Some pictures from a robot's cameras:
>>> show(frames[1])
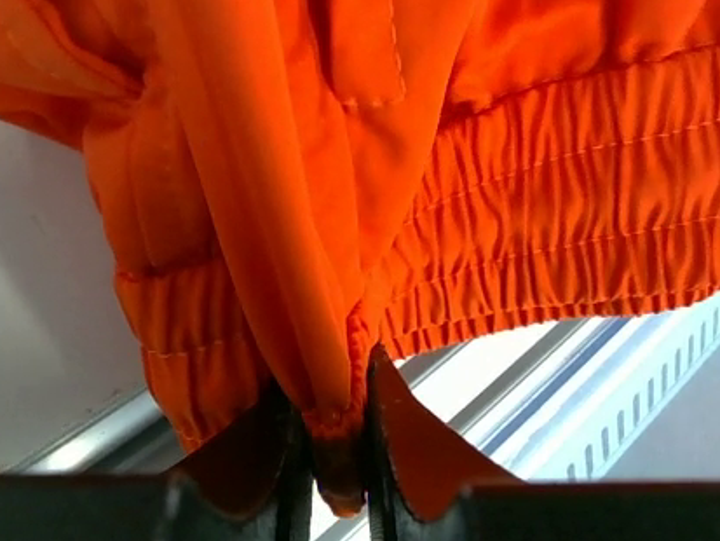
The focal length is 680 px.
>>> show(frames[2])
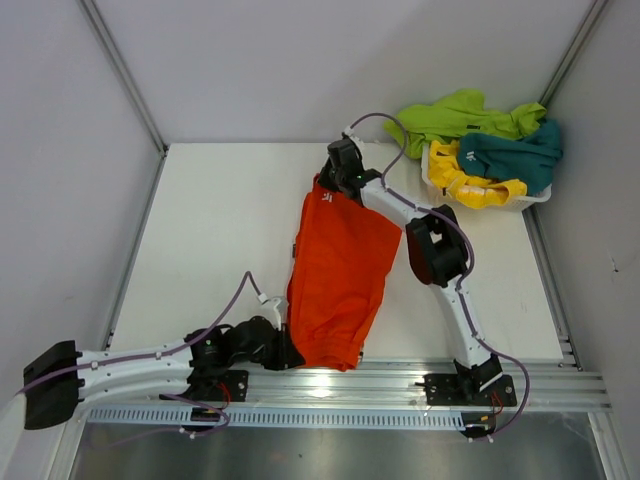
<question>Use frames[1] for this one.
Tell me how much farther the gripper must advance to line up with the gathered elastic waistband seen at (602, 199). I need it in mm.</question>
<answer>Approximately 14 mm</answer>
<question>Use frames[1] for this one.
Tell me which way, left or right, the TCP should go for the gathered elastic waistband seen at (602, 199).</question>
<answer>Right</answer>
